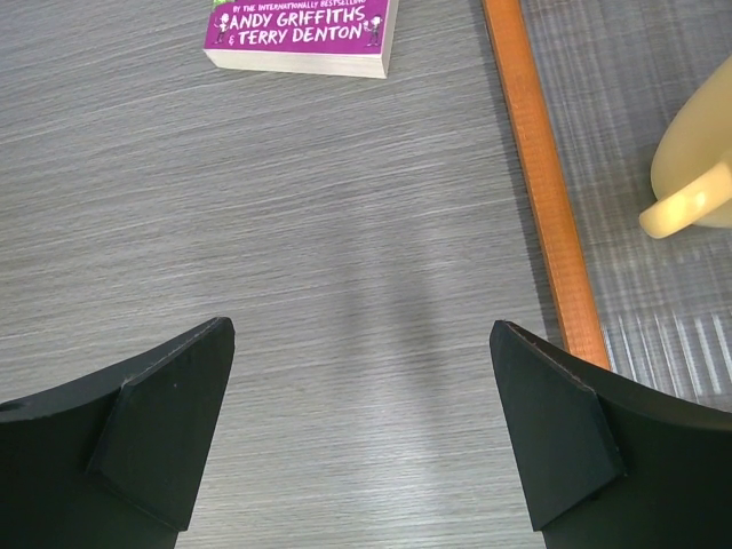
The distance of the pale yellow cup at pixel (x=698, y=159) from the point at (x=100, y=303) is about 37.4cm.
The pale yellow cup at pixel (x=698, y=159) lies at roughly 19.8cm from the camera.
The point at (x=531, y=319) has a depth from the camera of 27.5cm.
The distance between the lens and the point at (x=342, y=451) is 28.6cm.
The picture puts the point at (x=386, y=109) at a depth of 30.4cm.
